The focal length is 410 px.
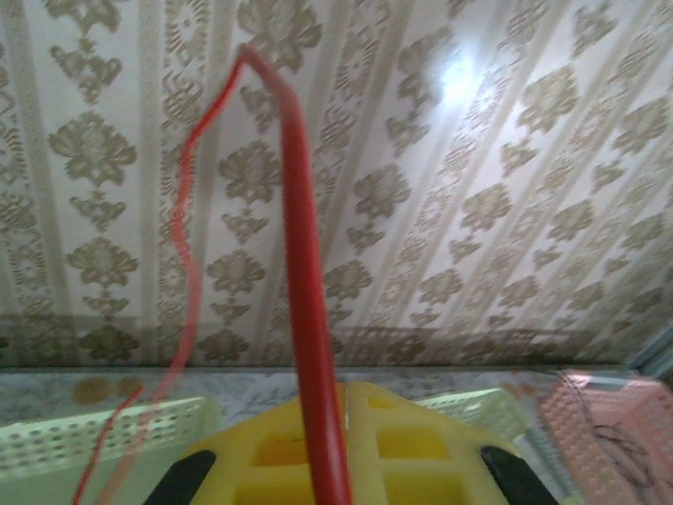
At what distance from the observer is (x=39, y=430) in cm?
37.7

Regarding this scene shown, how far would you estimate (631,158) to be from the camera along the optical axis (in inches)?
19.50

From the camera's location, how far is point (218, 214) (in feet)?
1.410

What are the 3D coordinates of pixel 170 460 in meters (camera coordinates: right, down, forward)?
(-0.187, 0.229, 0.450)

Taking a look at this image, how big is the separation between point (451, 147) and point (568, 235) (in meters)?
0.252

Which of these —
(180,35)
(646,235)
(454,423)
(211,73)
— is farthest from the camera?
(646,235)

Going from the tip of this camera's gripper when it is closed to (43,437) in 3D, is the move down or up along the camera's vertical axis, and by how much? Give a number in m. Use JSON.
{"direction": "down", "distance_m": 0.138}

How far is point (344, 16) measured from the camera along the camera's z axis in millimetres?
333

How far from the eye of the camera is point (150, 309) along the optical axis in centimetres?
49.5

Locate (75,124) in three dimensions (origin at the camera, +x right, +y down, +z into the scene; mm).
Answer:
(-225, -109, 344)

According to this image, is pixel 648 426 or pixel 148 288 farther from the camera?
pixel 648 426

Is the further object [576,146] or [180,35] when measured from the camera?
[576,146]

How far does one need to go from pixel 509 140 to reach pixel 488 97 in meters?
0.062

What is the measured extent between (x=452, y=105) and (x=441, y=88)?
2.3cm

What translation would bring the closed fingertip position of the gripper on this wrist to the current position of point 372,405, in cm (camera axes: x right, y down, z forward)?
(0.5, -0.4, -1.2)

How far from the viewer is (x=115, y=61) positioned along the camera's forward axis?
1.049 ft

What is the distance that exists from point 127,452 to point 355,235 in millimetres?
347

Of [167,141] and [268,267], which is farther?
[268,267]

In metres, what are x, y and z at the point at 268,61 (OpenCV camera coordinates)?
(-0.060, -0.161, 0.343)

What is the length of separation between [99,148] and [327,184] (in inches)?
8.45

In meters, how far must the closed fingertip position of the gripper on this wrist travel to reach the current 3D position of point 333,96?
0.332

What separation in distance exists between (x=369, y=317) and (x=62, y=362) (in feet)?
1.336

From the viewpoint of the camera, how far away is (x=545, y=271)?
60.7cm

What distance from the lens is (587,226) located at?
1.841 feet

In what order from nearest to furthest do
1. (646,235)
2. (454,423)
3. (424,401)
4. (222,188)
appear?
1. (454,423)
2. (222,188)
3. (424,401)
4. (646,235)

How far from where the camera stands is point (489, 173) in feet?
1.534

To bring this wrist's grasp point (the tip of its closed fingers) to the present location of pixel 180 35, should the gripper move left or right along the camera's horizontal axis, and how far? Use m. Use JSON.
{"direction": "left", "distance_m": 0.127}
